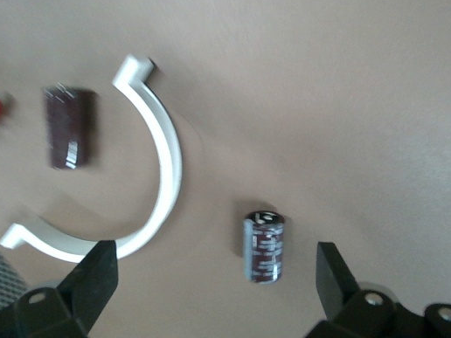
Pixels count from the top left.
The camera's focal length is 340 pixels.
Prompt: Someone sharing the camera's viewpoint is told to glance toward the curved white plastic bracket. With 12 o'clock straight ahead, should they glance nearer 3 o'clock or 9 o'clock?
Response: 9 o'clock

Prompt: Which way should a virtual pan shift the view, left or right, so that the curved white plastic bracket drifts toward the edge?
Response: right

